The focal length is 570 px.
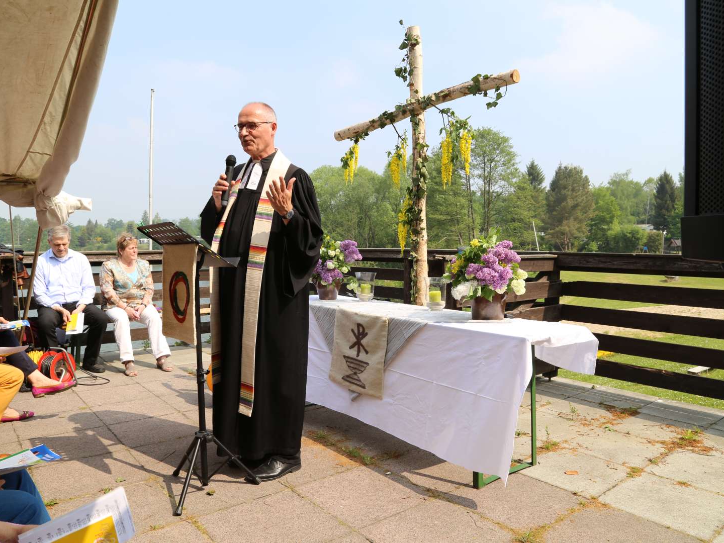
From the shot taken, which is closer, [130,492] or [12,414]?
[130,492]

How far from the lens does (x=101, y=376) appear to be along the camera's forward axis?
18.6 ft

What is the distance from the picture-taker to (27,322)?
16.6 ft

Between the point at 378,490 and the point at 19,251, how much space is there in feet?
15.7

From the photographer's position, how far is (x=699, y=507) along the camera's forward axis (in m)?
2.80

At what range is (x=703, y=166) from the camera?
35.6 inches

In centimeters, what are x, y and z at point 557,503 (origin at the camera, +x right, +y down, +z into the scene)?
(98, 116, 284)

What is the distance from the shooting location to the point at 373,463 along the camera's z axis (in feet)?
11.2

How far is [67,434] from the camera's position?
3948 mm

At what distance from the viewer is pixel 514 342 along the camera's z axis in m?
2.81

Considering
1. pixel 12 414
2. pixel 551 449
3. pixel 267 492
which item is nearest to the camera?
pixel 267 492

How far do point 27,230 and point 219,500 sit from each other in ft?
16.6

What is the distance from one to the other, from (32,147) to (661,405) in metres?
4.84

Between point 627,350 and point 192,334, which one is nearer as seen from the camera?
point 192,334

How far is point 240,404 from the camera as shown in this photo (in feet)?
10.5

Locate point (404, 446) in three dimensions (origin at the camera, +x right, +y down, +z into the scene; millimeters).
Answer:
(276, 1133, 3708)

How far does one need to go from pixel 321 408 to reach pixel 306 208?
78.4 inches

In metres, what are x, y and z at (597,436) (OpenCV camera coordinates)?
(1.61, 1.12, 3.87)

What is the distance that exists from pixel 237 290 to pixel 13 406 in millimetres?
2667

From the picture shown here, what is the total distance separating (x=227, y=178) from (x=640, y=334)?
9.55m

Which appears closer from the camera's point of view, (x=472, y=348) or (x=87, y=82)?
(x=87, y=82)

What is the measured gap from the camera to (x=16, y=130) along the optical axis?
279 cm

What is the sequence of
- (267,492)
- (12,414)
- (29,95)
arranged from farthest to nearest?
1. (12,414)
2. (267,492)
3. (29,95)
